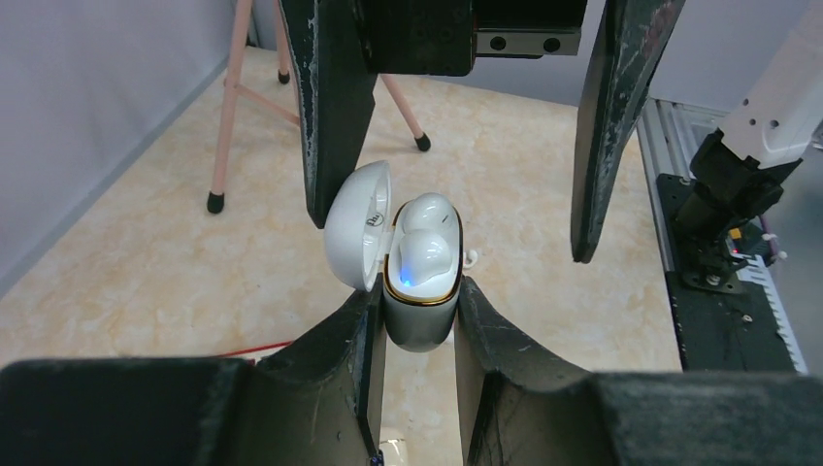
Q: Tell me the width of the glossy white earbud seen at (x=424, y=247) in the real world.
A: 14 millimeters
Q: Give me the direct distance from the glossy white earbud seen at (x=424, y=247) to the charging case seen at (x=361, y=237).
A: 19 millimeters
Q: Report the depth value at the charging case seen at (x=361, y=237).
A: 109 millimeters
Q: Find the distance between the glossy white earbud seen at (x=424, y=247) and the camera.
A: 117 millimeters
